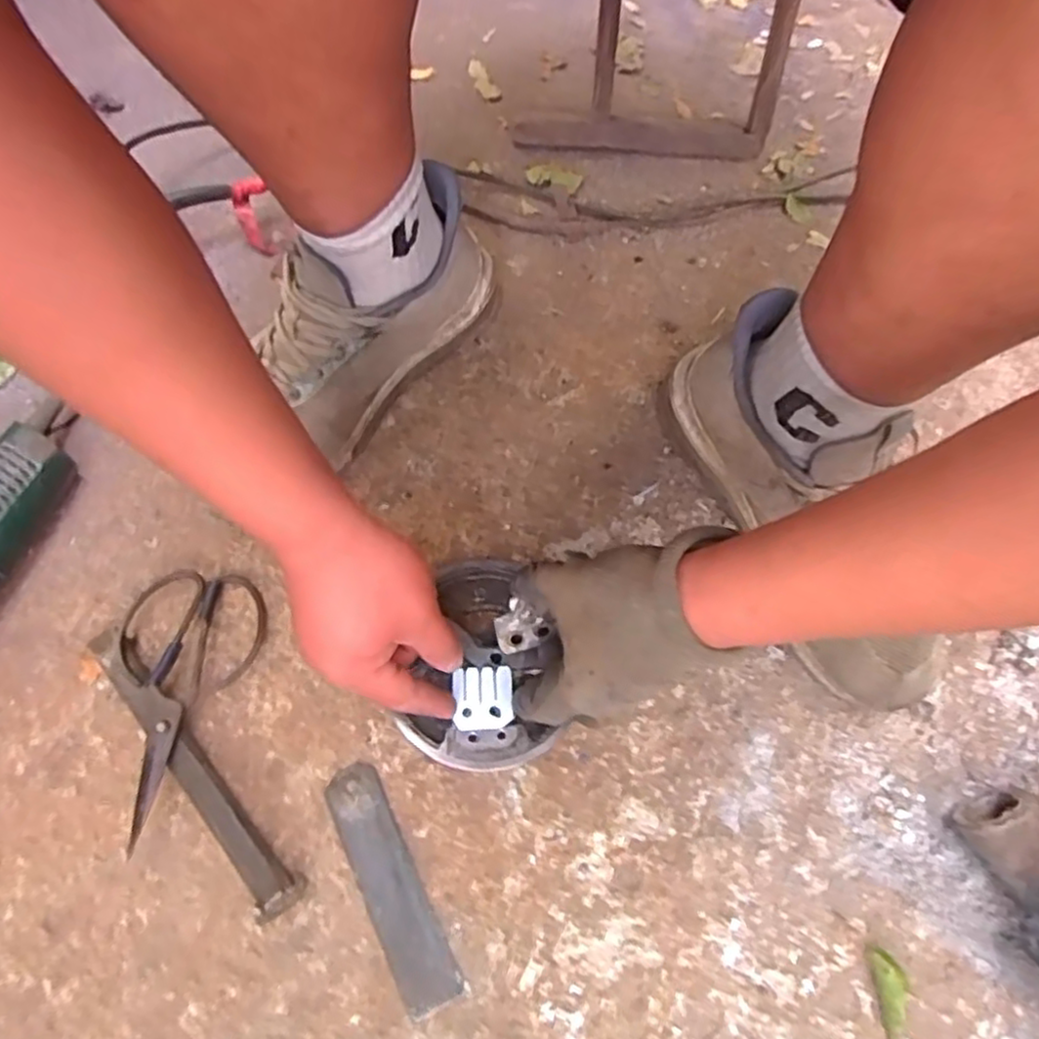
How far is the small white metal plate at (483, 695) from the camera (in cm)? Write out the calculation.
Edge pixels: (484, 666), (484, 731)
Real span: about 4.5 cm
Span in the image = 731 - 666 = 65 px
Focal length: about 700 px
Depth = focal length * real span / span in the image = 700 * 4.5 / 65 = 48.5 cm
